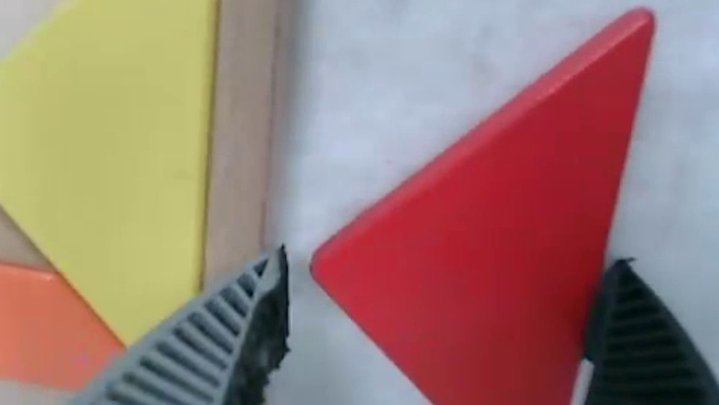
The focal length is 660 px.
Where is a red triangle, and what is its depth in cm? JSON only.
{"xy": [468, 272], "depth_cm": 12.2}
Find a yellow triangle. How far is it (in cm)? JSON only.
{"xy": [85, 132], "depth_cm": 12.1}
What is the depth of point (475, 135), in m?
0.12
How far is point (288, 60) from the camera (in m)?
0.12
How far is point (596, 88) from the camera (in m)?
0.11
